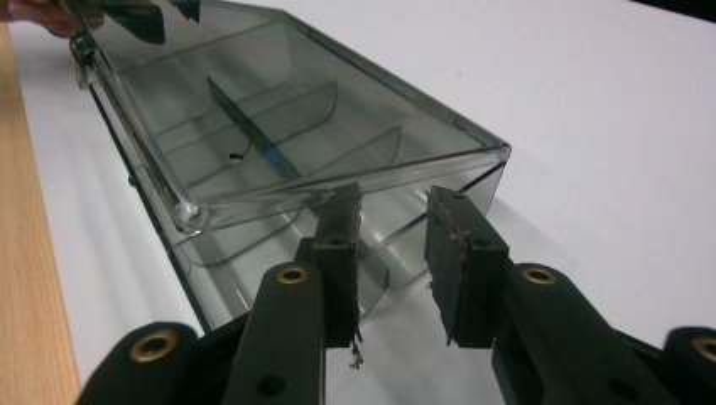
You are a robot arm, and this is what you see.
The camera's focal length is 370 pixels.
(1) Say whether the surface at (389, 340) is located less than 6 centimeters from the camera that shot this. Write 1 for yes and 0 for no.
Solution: 0
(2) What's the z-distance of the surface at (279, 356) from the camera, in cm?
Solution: Its depth is about 5.2 centimeters.
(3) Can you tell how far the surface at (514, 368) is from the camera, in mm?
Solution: Maybe 64 millimeters.
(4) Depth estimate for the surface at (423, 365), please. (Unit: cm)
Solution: About 13.5 centimeters.
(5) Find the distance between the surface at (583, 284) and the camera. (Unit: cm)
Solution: Estimated at 15.4 centimeters.
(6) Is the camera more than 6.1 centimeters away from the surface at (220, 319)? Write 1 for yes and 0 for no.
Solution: 1
